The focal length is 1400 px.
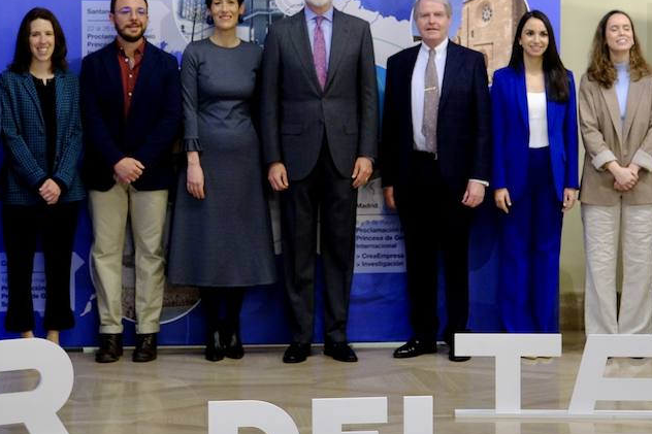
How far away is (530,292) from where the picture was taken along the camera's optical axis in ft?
21.8

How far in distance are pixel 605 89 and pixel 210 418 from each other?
332 cm

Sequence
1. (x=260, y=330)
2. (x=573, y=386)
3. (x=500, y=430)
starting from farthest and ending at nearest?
(x=260, y=330) > (x=573, y=386) > (x=500, y=430)

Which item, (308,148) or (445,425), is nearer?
(445,425)

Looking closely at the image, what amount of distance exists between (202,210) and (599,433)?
2.30 meters

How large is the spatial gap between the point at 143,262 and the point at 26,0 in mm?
1377

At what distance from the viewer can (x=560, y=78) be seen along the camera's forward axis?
21.3 feet

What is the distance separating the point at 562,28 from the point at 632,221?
4.39ft

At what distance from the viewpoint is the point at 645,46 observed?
735 centimetres

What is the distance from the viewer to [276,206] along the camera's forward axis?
662 cm

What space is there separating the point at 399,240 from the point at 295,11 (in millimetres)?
1219

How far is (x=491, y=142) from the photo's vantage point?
6.45 metres

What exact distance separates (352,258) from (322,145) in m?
0.56

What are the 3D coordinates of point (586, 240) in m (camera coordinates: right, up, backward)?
(1.24, -0.11, -6.65)

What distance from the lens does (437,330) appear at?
265 inches

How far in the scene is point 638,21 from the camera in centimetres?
736

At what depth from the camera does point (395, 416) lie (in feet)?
16.6

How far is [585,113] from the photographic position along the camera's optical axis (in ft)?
21.4

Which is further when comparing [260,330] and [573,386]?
[260,330]

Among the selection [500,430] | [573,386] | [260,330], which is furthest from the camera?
[260,330]

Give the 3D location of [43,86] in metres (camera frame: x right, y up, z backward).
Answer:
(-1.28, 0.60, -6.33)

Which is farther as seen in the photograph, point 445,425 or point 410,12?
point 410,12

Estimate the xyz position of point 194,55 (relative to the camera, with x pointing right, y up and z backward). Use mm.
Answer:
(-601, 740, -6352)
